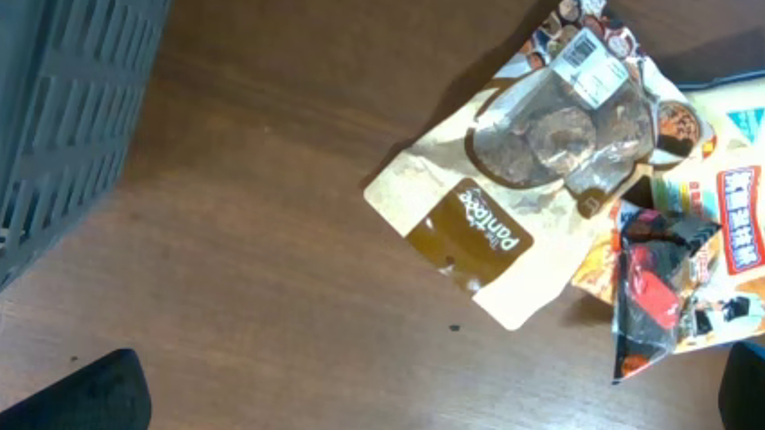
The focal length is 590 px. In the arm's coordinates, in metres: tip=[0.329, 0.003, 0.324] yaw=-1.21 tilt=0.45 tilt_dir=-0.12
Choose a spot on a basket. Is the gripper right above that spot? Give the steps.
Basket: at (2, 74)
Going straight down, the gripper lands at: (339, 189)
Offset right in the picture: about -0.093 m
Offset up in the picture: about 0.053 m
Picture right, in the arm's axes = (cos(yaw), sin(yaw)) = (cos(-1.21), sin(-1.21)) = (0.353, -0.936)
Picture up, in the arm's axes = (-sin(yaw), cos(yaw)) = (0.936, 0.353)
Move = offset right * picture right + offset up * picture up = -0.093 * (0.353, -0.936) + 0.053 * (0.936, 0.353) = (0.017, 0.106) m
Target = tip + move = (0.329, 0.003) + (0.017, 0.106) = (0.346, 0.109) m
Distance to move = sqrt(0.017^2 + 0.106^2) = 0.107 m
Lined up (within 0.02 m)? 0.107 >= 0.02, so no
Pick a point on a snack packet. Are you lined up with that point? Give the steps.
Snack packet: at (492, 195)
Going straight down, the gripper lands at: (339, 189)
Offset right in the picture: about 0.106 m
Offset up in the picture: about -0.003 m
Picture right, in the arm's axes = (cos(yaw), sin(yaw)) = (cos(-1.21), sin(-1.21)) = (0.353, -0.936)
Picture up, in the arm's axes = (-sin(yaw), cos(yaw)) = (0.936, 0.353)
Move = offset right * picture right + offset up * picture up = 0.106 * (0.353, -0.936) + (-0.003) * (0.936, 0.353) = (0.035, -0.100) m
Target = tip + move = (0.329, 0.003) + (0.035, -0.100) = (0.364, -0.097) m
Distance to move = sqrt(0.035^2 + (-0.100)^2) = 0.106 m
Lined up (within 0.02 m)? 0.106 >= 0.02, so no
